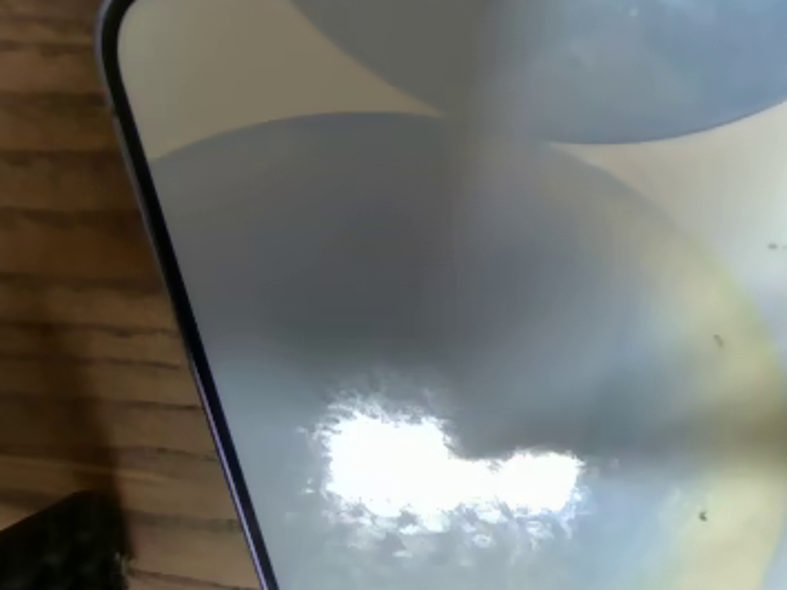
(1) How far is the phone at <499, 125> displaced vertically from the end effector's aim, in the end effector frame, in millimeters? Roughly is fine. Leave out the unit. Positive means down.
Solution: -54
